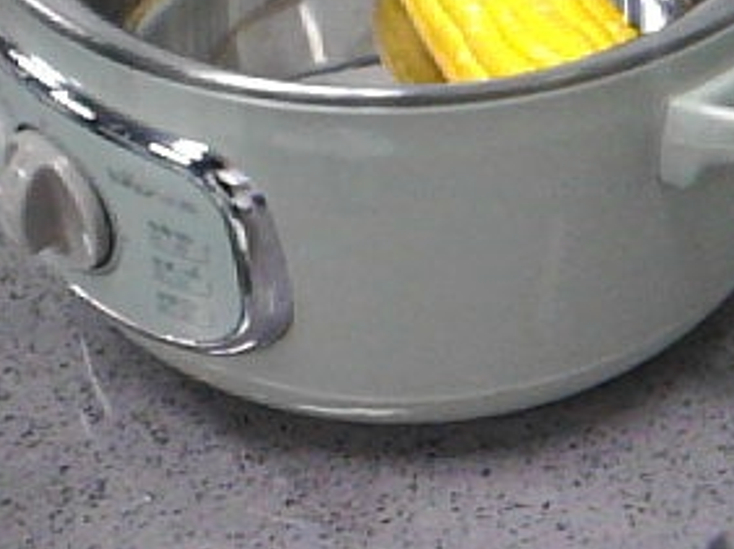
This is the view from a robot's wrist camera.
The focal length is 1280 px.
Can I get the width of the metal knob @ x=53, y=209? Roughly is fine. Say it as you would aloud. three centimetres
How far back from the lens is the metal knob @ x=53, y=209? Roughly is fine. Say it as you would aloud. thirty-three centimetres
